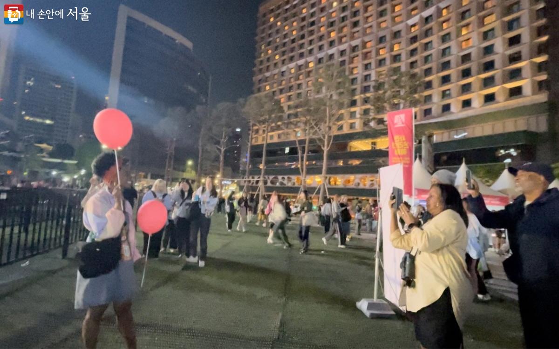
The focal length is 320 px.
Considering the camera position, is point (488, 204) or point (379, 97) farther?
point (379, 97)

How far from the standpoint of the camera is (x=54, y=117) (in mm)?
54688

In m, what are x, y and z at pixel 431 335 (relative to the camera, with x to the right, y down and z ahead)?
(1.10, 1.17, 2.34)

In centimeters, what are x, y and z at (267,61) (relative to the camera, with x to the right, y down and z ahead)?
(-271, -2579, 7381)

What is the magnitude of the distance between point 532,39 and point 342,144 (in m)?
25.9

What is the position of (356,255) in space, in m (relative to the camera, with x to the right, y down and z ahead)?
(2.24, 2.37, 9.47)

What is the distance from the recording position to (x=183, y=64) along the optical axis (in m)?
78.6

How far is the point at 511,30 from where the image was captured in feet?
125

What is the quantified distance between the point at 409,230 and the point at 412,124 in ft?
7.54

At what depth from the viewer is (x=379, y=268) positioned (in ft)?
25.4

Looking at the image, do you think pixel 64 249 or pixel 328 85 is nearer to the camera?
pixel 64 249

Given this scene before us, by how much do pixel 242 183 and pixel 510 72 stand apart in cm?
4083

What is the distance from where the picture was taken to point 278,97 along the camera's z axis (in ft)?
227

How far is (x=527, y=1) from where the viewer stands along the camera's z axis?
119 ft

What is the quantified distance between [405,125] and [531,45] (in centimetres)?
4225

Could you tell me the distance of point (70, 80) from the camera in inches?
2297

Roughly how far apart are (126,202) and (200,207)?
4.25 meters

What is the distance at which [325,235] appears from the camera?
1259 cm

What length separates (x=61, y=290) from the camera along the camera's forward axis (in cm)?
464

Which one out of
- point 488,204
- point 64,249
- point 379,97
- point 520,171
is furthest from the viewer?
point 379,97

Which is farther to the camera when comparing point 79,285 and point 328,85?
point 328,85

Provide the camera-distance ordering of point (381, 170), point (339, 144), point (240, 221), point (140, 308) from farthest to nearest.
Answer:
point (339, 144) → point (240, 221) → point (381, 170) → point (140, 308)

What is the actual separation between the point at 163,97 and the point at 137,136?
2821 cm
